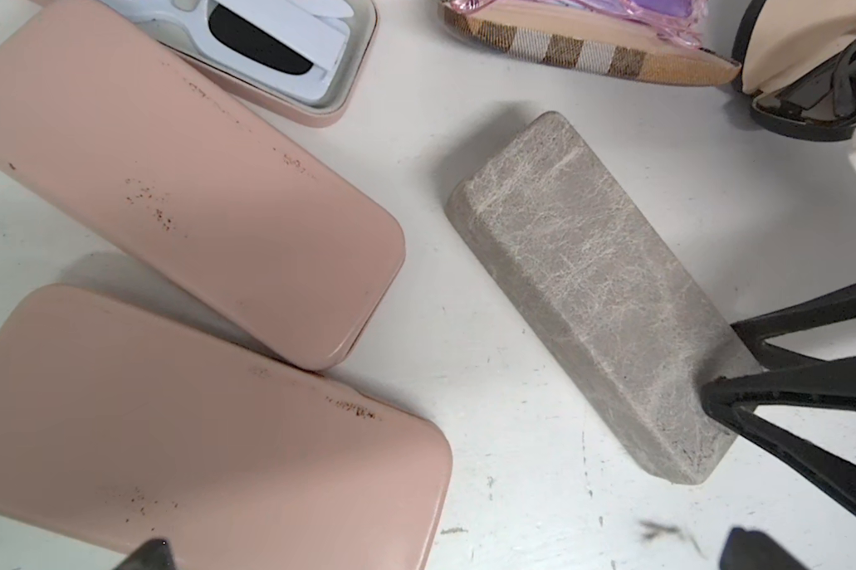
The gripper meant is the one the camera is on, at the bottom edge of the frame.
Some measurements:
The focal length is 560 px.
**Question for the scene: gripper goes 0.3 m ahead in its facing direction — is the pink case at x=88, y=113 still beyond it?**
Nope.

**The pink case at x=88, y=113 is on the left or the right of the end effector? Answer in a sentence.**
To line up with the pink case at x=88, y=113, the gripper must shift left.

